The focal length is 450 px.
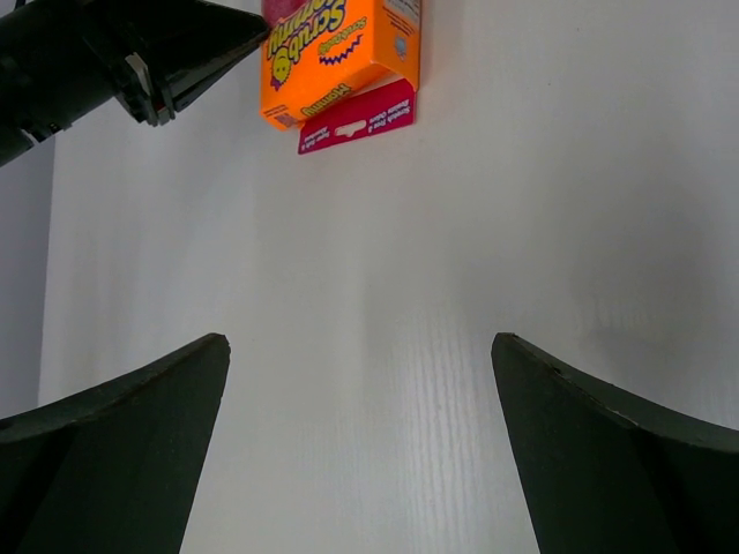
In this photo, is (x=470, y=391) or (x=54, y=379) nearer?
(x=470, y=391)

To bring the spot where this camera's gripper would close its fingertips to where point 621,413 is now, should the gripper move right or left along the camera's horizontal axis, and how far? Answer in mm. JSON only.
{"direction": "right", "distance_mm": 50}

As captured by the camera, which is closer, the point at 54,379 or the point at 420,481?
the point at 420,481

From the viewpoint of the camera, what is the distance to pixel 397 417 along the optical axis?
0.24 m

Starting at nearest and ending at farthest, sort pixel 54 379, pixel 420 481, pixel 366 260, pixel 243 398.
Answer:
pixel 420 481, pixel 366 260, pixel 243 398, pixel 54 379

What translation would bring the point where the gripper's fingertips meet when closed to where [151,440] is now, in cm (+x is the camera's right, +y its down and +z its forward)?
(-4.3, 1.4, -5.3)

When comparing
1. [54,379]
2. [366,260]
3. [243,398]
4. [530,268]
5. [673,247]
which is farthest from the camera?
[54,379]

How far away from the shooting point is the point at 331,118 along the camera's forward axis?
28.8cm

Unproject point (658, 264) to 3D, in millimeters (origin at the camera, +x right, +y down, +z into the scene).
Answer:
(110, -6, 170)

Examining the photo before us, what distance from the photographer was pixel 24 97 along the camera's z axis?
229 mm

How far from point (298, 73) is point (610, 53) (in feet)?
0.51

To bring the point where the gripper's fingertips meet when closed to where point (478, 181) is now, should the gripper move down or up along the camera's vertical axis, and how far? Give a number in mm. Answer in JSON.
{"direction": "up", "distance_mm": 69}

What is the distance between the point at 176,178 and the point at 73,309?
29.3 centimetres

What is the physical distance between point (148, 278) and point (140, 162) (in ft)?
0.44

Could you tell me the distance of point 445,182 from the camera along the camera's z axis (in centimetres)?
23.4

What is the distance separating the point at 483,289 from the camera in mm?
215

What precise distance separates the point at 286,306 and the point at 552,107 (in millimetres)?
198

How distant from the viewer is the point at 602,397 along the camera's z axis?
9.0 cm

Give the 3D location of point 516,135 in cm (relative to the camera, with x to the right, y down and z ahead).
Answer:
(6.9, -6.8, 21.0)

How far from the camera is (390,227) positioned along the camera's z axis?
0.25m

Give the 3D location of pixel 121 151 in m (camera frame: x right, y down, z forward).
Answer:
(-0.287, -0.150, 0.519)

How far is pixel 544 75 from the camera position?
0.20m

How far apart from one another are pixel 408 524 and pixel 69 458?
0.661ft

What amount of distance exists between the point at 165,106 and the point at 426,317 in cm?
20.9

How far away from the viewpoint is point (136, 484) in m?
0.09

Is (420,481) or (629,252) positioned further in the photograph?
(420,481)

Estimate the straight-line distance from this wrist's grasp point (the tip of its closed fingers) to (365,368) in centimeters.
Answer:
11.3
